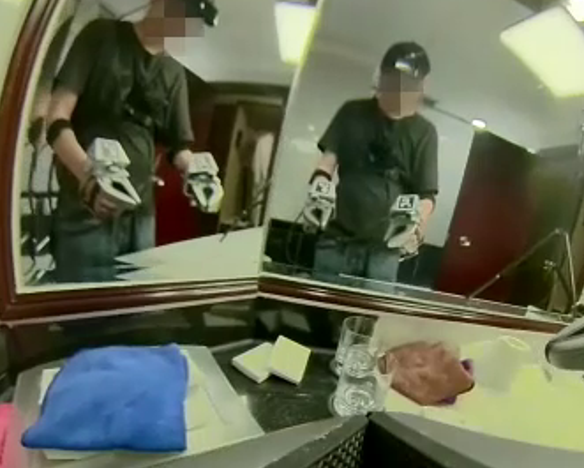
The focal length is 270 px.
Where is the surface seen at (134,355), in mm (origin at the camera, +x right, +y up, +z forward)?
(-198, -138, 296)

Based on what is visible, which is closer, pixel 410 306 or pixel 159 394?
pixel 159 394

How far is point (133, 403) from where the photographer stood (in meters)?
0.221

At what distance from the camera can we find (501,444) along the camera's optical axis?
0.049 metres

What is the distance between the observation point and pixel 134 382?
0.251 metres

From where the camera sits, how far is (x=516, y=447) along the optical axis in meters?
0.044

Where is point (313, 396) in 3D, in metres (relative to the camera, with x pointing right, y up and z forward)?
(0.022, -0.245, 0.359)

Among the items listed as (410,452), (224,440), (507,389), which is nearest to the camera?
(410,452)

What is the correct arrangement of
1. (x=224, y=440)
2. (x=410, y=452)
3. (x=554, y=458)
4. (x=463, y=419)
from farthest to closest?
(x=463, y=419) → (x=224, y=440) → (x=410, y=452) → (x=554, y=458)

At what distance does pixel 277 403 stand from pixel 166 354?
0.544ft

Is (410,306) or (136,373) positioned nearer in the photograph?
(136,373)

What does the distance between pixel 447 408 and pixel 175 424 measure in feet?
1.301

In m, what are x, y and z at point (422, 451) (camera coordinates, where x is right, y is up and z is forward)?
(0.036, -0.064, 0.056)

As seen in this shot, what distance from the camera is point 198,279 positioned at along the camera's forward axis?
0.420 meters

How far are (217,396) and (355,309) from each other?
0.284 metres

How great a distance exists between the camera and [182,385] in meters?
0.269

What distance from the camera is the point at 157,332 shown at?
389 millimetres

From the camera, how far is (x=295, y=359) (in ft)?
1.394

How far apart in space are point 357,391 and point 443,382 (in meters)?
0.180

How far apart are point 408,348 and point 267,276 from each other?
0.311 meters

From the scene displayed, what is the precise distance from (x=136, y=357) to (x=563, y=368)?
453 millimetres

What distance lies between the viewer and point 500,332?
45.6cm

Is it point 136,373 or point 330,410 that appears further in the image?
point 330,410
